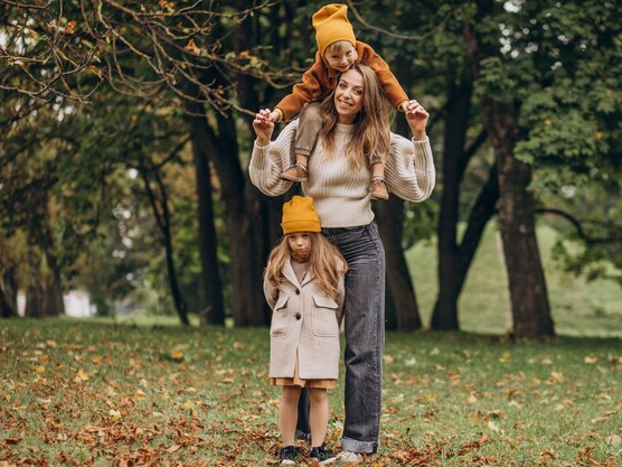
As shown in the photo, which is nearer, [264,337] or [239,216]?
[264,337]

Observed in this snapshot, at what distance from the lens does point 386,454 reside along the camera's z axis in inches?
218

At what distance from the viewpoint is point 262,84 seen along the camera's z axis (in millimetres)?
17119

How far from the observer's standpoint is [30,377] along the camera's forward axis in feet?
24.6

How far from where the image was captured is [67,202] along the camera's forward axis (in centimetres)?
1490

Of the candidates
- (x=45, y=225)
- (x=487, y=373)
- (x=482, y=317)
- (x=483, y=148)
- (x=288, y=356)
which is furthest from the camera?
(x=482, y=317)

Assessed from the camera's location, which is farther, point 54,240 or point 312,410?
point 54,240

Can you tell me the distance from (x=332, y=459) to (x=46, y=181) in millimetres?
11395

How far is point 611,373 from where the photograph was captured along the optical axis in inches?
428

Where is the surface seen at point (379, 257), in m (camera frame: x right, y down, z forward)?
(0.39, 0.13, 5.19)

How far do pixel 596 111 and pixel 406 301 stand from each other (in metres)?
5.91

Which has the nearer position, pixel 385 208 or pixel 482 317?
pixel 385 208

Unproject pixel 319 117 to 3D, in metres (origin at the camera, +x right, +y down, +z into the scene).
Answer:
(0.05, -0.66, 5.16)

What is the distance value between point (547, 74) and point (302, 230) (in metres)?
9.11

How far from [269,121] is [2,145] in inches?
360

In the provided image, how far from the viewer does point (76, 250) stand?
49.2ft

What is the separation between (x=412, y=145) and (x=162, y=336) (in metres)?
8.30

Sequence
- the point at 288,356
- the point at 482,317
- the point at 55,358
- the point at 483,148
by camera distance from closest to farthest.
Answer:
the point at 288,356, the point at 55,358, the point at 483,148, the point at 482,317

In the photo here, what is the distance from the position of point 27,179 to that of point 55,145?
0.82 m

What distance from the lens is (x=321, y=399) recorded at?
5.07 meters

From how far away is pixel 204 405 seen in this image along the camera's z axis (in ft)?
23.5

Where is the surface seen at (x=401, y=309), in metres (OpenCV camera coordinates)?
(1.70, 1.43, 17.08)

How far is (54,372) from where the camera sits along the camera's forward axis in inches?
316
